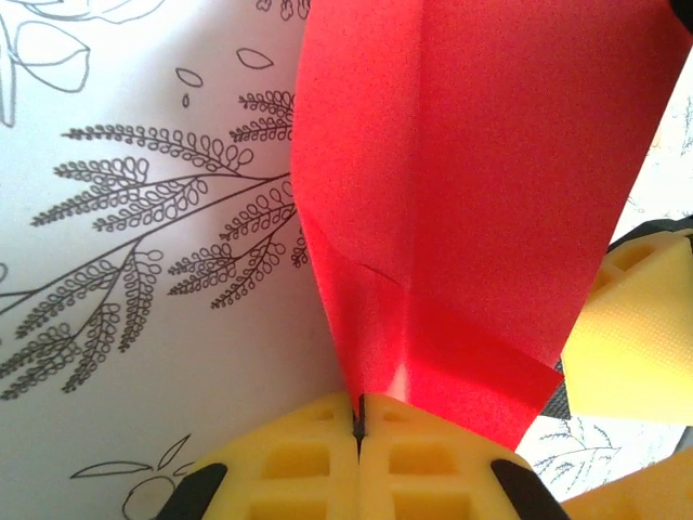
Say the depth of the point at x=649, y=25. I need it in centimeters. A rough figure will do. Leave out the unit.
9
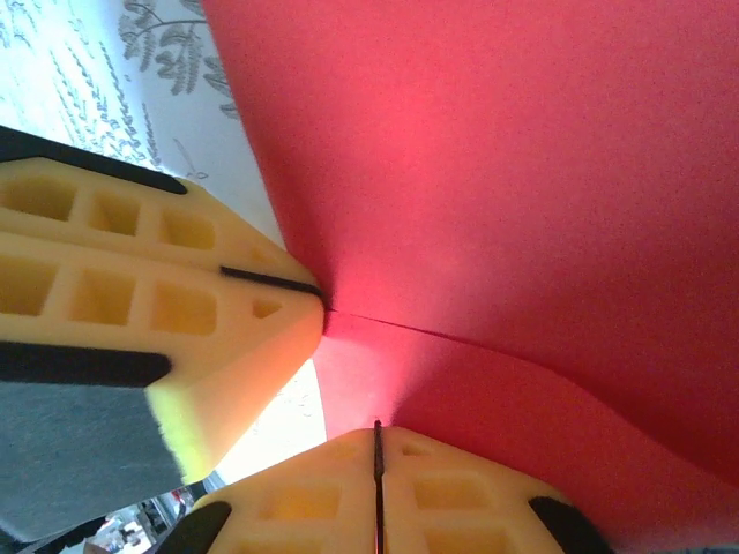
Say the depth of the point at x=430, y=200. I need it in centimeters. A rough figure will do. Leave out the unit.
6
